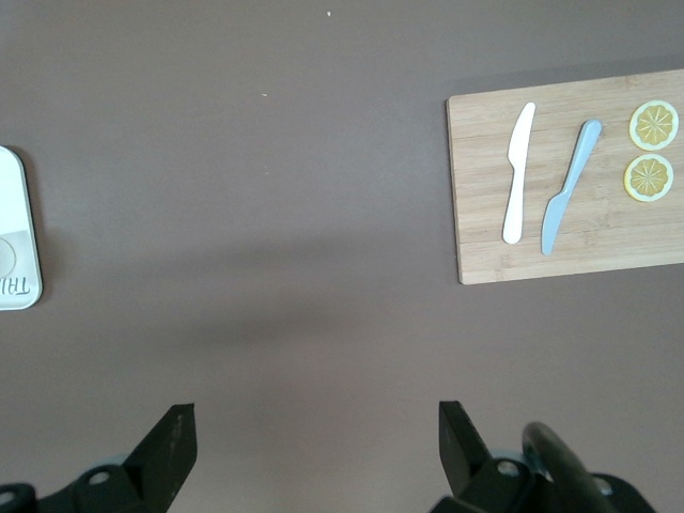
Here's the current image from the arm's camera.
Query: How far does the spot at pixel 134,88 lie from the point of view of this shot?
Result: The depth is 52.7 cm.
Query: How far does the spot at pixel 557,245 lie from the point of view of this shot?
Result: The depth is 52.7 cm.
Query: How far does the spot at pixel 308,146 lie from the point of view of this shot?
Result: The depth is 53.0 cm.
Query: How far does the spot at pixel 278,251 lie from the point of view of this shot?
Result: The depth is 55.0 cm.
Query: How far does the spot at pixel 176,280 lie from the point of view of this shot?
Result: The depth is 55.9 cm.
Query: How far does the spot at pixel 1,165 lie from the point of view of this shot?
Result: The depth is 53.9 cm.
